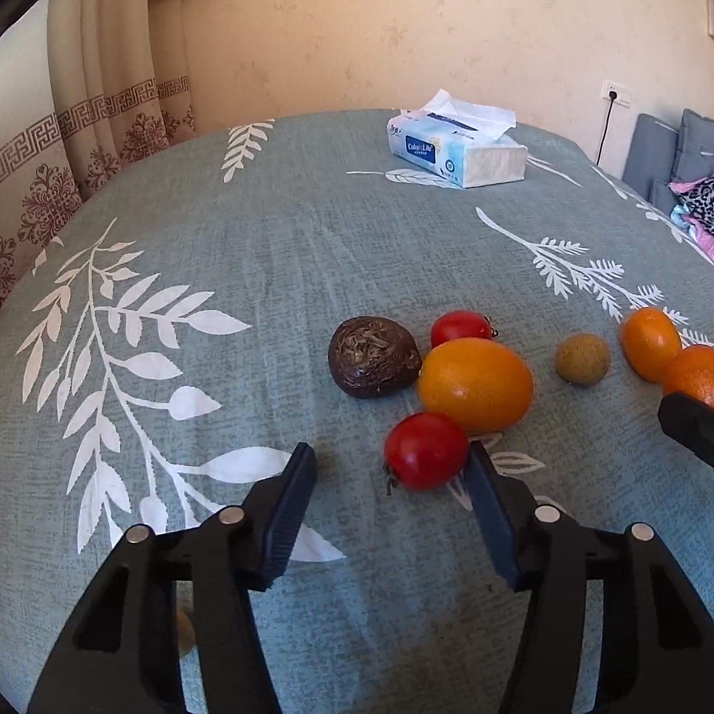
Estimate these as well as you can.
[request] If someone said the brown fruit near <583, 358> is to the right of the dark fruit near <372, 353> in this photo, would they be right?
[reply] yes
[request] Horizontally speaking, is the brown fruit near <583, 358> between the small red fruit near <424, 450> and the left edge of the image?
[reply] no
